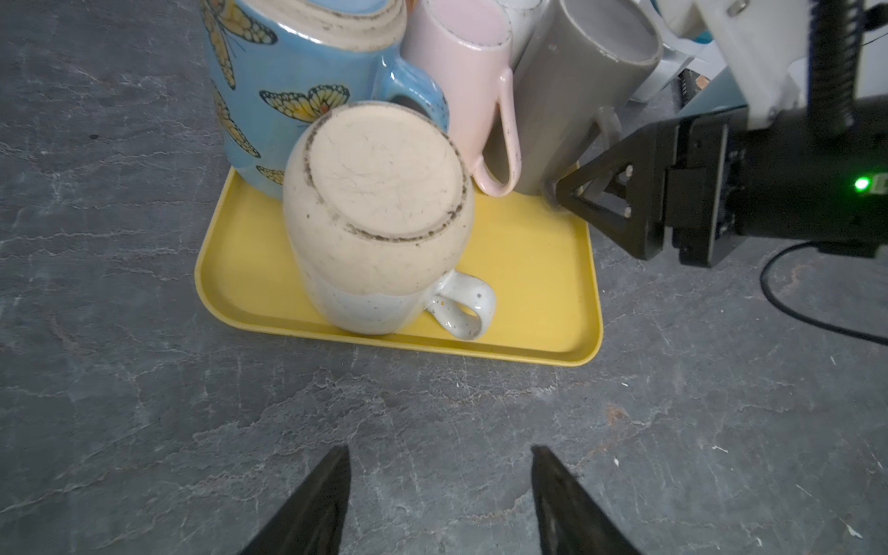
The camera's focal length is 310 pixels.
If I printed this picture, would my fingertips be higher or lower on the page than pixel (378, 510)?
Higher
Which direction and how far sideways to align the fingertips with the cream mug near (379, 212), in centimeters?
Left: 2.2 centimetres
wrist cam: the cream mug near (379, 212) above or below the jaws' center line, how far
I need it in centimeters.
Up: 5.6 centimetres
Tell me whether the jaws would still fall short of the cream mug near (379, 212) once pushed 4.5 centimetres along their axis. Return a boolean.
True
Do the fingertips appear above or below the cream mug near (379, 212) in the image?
Below
